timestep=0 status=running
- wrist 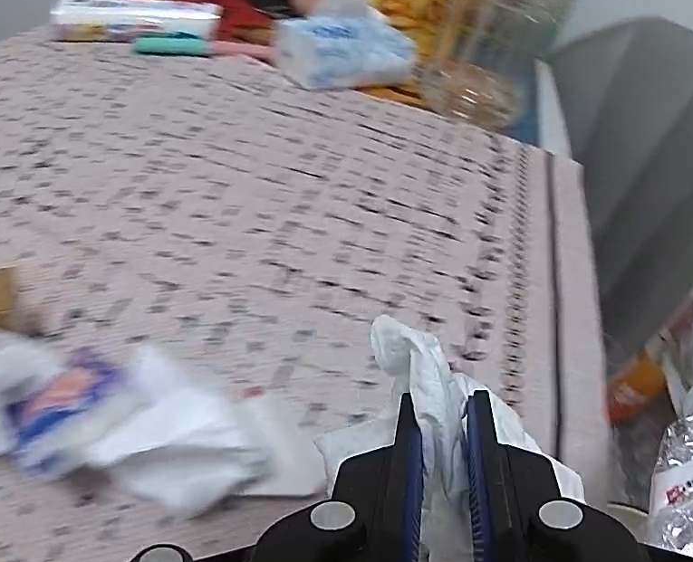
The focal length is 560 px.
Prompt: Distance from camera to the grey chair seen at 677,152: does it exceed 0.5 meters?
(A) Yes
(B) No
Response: A

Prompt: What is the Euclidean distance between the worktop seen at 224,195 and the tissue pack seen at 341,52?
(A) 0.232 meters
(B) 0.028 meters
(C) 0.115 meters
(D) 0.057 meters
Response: A

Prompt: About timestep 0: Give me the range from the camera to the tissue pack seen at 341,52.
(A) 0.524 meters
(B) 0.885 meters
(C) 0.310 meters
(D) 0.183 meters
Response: A

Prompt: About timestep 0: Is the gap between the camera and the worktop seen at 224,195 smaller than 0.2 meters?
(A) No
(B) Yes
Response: A

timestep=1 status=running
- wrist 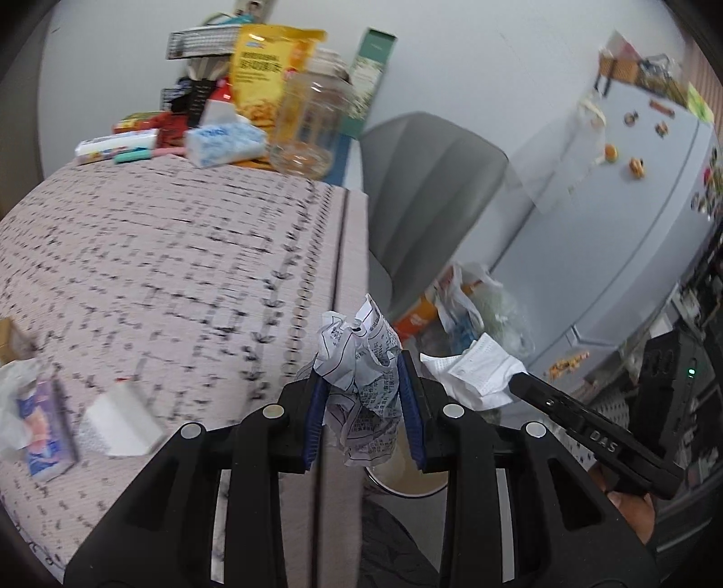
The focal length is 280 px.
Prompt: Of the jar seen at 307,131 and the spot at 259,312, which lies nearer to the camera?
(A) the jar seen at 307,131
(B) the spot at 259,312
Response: B

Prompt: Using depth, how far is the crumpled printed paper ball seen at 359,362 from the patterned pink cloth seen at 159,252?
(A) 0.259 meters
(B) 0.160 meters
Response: A

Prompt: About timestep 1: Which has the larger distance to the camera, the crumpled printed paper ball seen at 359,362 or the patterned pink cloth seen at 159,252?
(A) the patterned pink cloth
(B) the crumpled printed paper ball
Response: A

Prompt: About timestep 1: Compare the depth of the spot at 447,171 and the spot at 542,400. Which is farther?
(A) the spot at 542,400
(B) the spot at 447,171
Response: B

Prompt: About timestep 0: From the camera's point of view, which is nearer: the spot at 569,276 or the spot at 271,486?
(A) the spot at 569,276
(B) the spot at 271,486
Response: B

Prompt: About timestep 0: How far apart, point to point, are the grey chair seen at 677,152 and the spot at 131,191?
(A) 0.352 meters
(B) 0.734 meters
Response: B

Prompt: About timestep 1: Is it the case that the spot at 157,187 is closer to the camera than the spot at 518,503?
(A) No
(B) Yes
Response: A

